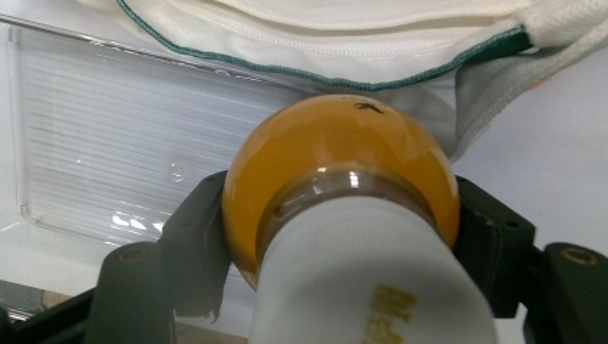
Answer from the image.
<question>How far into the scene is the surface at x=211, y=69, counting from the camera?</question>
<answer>20 cm</answer>
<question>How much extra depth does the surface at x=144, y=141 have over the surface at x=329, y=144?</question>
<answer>14 cm</answer>
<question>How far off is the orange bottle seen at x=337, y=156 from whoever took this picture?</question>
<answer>7 cm</answer>
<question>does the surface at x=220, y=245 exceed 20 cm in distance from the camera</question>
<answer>no</answer>
